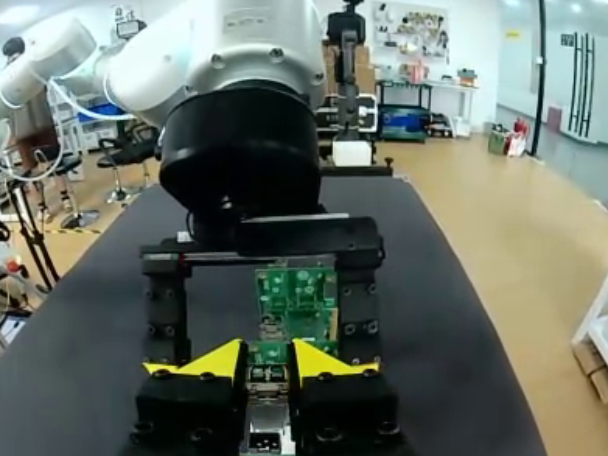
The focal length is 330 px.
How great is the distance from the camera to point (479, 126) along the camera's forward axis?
4.096 m

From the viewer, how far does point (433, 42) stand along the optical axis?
353.4 cm

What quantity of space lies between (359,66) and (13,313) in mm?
3497

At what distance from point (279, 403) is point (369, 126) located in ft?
11.300

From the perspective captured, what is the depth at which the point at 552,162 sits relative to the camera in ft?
10.293

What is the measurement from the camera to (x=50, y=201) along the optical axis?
2726 mm

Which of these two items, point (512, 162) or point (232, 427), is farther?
point (512, 162)

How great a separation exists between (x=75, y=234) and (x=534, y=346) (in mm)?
3064

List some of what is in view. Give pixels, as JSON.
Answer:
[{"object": "module", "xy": [266, 406]}]

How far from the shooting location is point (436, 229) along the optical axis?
1.942 feet

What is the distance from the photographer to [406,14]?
3363 millimetres

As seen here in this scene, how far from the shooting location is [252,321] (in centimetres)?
40.7

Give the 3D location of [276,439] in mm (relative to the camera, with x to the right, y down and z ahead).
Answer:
(-11, 100, 132)

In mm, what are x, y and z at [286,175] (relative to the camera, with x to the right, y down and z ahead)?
(-7, -20, 126)

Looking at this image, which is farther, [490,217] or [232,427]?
[490,217]

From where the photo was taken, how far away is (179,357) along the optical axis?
166 mm

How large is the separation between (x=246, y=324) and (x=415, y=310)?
0.223 meters

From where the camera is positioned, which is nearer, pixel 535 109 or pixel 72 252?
pixel 72 252
